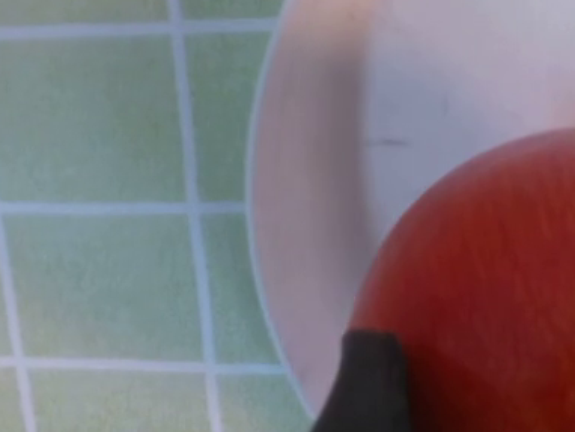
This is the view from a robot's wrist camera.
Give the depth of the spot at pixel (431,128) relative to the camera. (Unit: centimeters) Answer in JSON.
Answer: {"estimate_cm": 18.9}
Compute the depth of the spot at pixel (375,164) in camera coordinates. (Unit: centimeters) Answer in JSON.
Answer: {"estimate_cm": 19.4}
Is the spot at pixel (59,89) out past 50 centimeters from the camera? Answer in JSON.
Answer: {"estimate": false}
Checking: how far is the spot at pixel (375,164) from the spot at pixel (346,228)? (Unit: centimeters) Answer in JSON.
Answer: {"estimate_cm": 1.6}
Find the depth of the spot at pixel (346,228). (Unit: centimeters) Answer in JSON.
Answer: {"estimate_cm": 19.9}
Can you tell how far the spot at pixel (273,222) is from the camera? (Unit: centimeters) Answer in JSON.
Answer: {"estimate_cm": 20.3}
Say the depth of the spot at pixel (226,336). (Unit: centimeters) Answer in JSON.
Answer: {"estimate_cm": 21.3}
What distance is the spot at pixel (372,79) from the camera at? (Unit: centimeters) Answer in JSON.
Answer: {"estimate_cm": 18.9}
